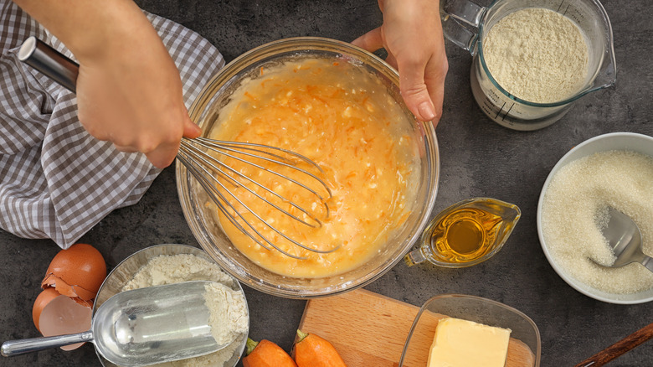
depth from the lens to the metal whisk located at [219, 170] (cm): 55.6
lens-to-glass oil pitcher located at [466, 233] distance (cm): 66.4
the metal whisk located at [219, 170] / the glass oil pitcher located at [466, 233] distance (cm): 23.5
